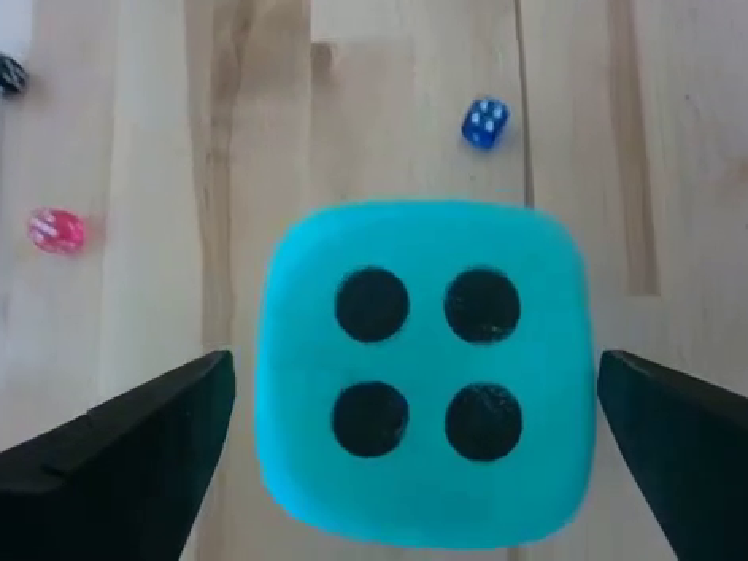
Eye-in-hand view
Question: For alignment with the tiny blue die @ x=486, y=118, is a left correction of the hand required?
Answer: no

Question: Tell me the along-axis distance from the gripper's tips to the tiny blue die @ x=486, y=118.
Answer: Still 10.2 centimetres.

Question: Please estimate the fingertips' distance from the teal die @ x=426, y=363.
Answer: The teal die @ x=426, y=363 is 0.6 centimetres away.

